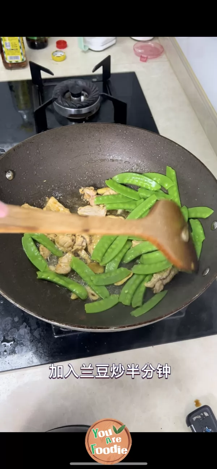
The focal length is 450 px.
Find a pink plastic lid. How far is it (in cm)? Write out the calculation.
Location: (148, 50)
Edge pixels: (133, 50), (163, 50)
Size in the image = 163 - 133 = 30 px
Real size ≈ 8.5 cm
Distance from the camera = focal length * real size / size in the image = 450 * 8.5 / 30 = 127.5 cm
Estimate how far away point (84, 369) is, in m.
0.791
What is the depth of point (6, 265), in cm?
83.6
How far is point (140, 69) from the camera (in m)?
1.272
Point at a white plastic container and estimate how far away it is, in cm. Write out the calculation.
Location: (95, 42)
Edge pixels: (78, 43), (115, 42)
Size in the image = sqrt((115 - 78)^2 + (43 - 42)^2) = 37 px
Real size ≈ 10.5 cm
Distance from the camera = focal length * real size / size in the image = 450 * 10.5 / 37 = 127.7 cm
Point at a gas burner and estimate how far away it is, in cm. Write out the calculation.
Location: (76, 98)
Edge pixels: (53, 97), (99, 100)
Size in the image = sqrt((99 - 53)^2 + (100 - 97)^2) = 46 px
Real size ≈ 11.1 cm
Distance from the camera = focal length * real size / size in the image = 450 * 11.1 / 46 = 108.6 cm
